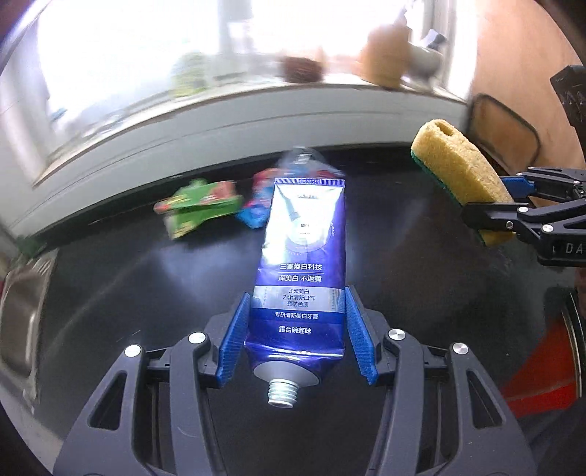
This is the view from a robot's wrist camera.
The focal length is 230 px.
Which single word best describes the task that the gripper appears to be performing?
Grasping
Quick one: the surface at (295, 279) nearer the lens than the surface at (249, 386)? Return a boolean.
True
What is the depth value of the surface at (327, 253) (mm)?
Maybe 121 mm.
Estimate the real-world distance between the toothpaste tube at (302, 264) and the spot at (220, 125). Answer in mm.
Estimated: 335 mm.
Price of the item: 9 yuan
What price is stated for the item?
9 yuan
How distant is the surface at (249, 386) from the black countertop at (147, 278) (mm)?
Around 225 mm.
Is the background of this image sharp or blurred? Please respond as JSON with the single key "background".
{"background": "blurred"}
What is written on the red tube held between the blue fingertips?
The tube is blue, with Chinese text.
